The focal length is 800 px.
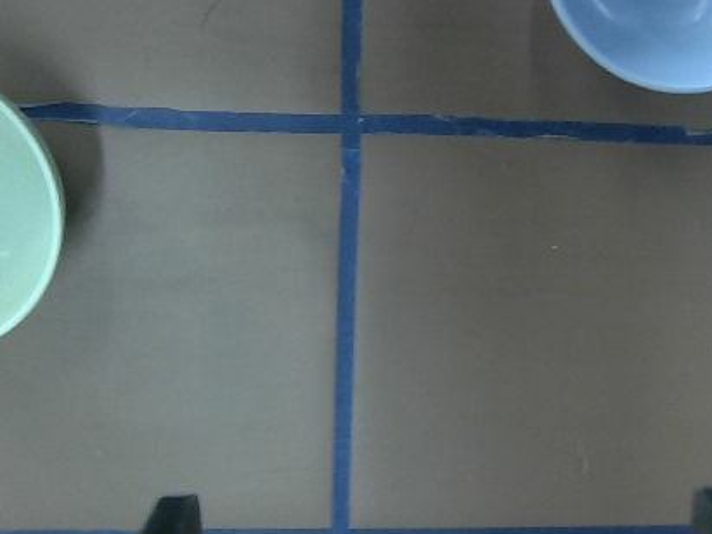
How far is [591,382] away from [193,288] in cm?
22.6

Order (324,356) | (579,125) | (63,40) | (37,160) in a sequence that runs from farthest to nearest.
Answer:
(324,356), (579,125), (63,40), (37,160)

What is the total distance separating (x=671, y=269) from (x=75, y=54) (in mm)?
329

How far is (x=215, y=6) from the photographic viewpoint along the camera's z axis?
0.39 meters

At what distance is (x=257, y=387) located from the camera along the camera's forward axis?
44.2 centimetres

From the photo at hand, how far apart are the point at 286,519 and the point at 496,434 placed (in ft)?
0.42

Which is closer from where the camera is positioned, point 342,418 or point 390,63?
point 390,63

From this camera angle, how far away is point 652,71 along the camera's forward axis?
1.140 ft

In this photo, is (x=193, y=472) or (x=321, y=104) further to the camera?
(x=193, y=472)

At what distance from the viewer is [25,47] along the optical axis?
0.39m

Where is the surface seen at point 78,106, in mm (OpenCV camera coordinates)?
(-136, -79, 395)

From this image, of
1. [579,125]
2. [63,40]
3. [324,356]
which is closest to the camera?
[63,40]

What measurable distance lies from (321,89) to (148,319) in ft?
0.50

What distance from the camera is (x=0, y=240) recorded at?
399 millimetres

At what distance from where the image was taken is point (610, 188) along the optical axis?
421 millimetres

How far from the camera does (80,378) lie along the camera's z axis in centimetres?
43.5

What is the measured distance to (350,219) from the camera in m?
0.42

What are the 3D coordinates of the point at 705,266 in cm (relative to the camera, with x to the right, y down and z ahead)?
(19.2, 0.0, 43.7)

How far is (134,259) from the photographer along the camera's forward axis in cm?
41.8

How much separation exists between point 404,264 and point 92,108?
176mm

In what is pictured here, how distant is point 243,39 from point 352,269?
130mm

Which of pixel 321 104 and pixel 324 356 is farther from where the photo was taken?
pixel 324 356

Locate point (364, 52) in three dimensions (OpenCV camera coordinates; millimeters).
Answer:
(4, -106, 394)
